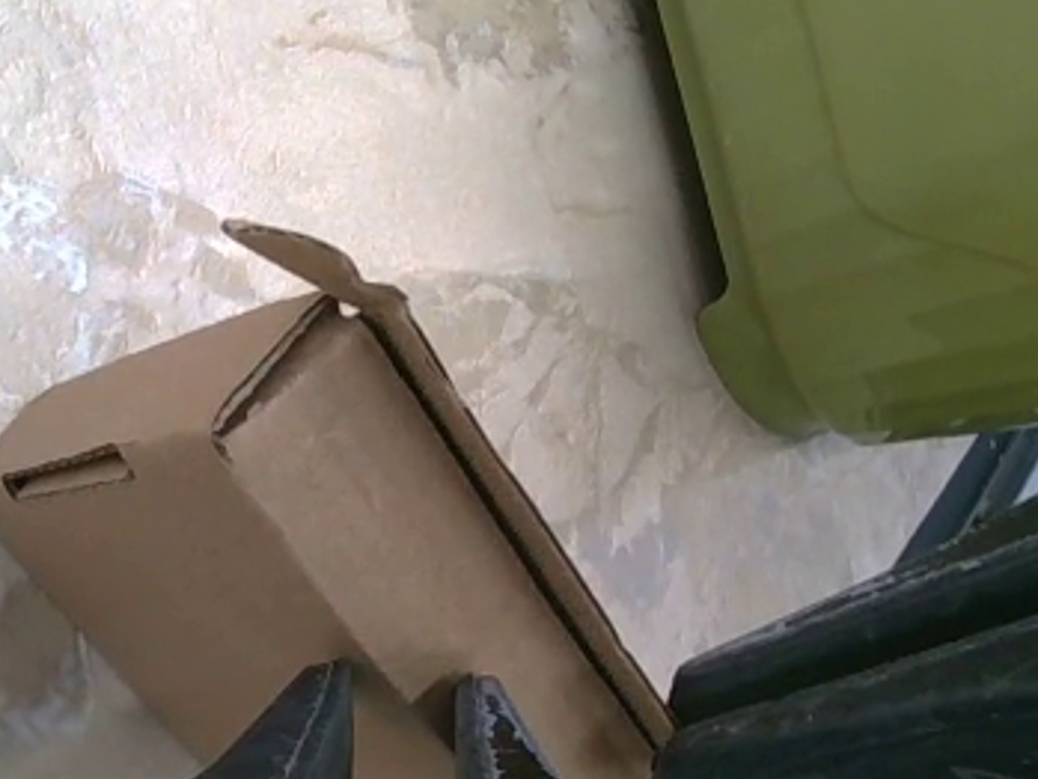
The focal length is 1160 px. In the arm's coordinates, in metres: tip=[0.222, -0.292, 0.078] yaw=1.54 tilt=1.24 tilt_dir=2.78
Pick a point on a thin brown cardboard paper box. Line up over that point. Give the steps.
Thin brown cardboard paper box: at (263, 498)
Spot straight below the gripper: (401, 697)
Gap right in the picture: about -0.028 m
Gap up in the picture: about 0.019 m
Picture right, in the arm's axes = (cos(yaw), sin(yaw)) = (cos(1.54), sin(1.54)) = (0.031, 1.000)
Picture up, in the arm's axes = (-sin(yaw), cos(yaw)) = (-1.000, 0.031)
Move = gap right * picture right + gap up * picture up = -0.028 * (0.031, 1.000) + 0.019 * (-1.000, 0.031) = (-0.020, -0.027) m
Target = tip + move = (0.222, -0.292) + (-0.020, -0.027) = (0.202, -0.319) m
Distance to move = sqrt((-0.020)^2 + (-0.027)^2) = 0.034 m
Lined up already (within 0.02 m)? 0.034 >= 0.02, so no
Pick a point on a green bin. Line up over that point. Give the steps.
Green bin: at (1030, 63)
Spot straight below the gripper: (401, 697)
Gap right in the picture: about 0.164 m
Gap up in the picture: about 0.160 m
Picture right, in the arm's axes = (cos(yaw), sin(yaw)) = (cos(1.54), sin(1.54)) = (0.031, 1.000)
Picture up, in the arm's axes = (-sin(yaw), cos(yaw)) = (-1.000, 0.031)
Move = gap right * picture right + gap up * picture up = 0.164 * (0.031, 1.000) + 0.160 * (-1.000, 0.031) = (-0.155, 0.169) m
Target = tip + move = (0.222, -0.292) + (-0.155, 0.169) = (0.067, -0.123) m
Distance to move = sqrt((-0.155)^2 + 0.169^2) = 0.229 m
Lined up already (within 0.02 m)? 0.229 >= 0.02, so no
